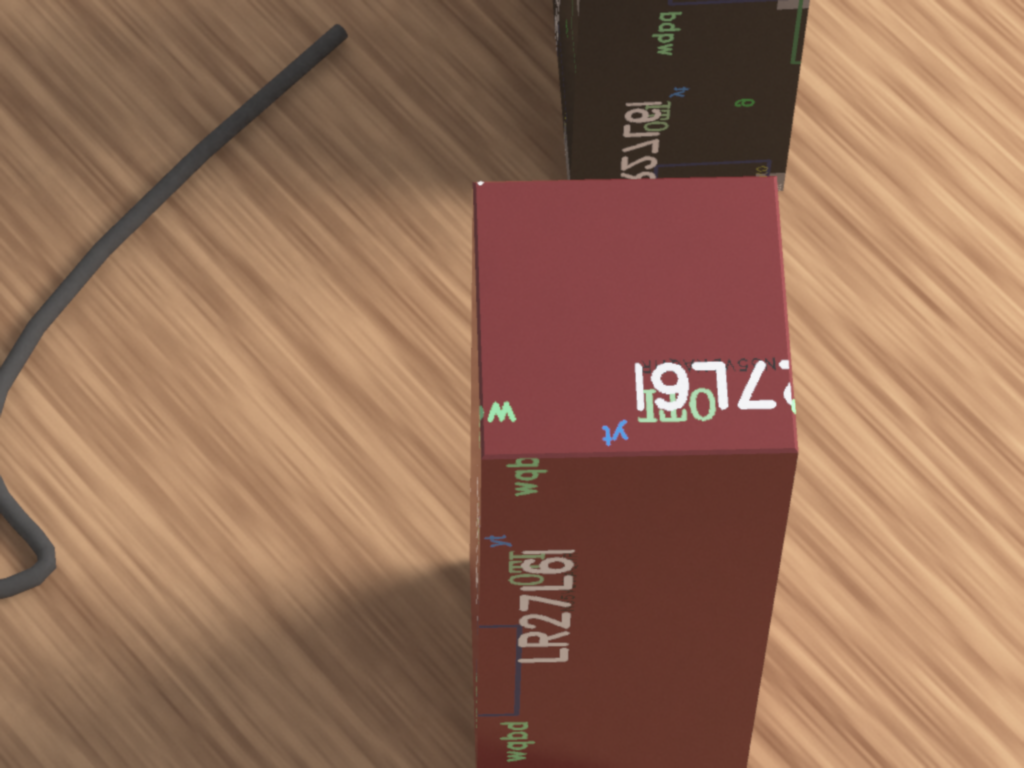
The box @ (626, 467) and point (644, 131) are 241 millimeters apart.
Looking through the camera, point (618, 708) is about 939 millimeters away.
From where the picture was taken, point (751, 60) is about 1026 millimeters away.
